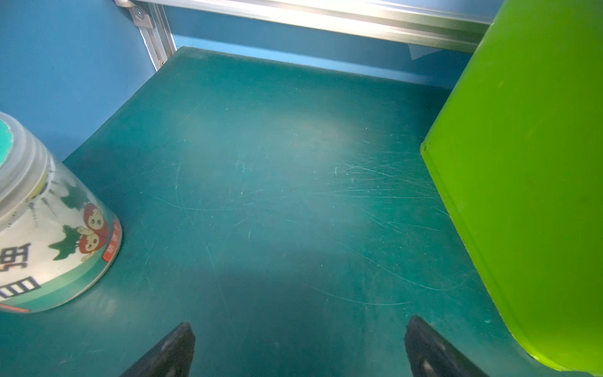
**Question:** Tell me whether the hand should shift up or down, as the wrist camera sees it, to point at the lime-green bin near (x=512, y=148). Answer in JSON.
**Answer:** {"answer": "up"}

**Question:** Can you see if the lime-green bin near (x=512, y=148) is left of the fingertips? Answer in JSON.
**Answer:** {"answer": false}

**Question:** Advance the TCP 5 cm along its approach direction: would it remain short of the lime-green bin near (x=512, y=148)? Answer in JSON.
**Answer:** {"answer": true}

